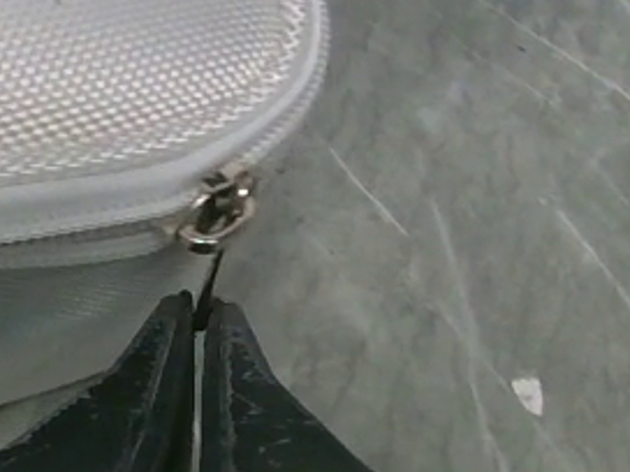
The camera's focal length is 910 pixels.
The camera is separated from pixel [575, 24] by 305 millimeters.
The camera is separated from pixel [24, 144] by 107 millimeters.
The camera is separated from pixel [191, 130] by 120 millimeters.
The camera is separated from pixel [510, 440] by 222 millimeters.
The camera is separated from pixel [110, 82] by 116 millimeters.
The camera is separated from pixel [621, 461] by 231 millimeters.
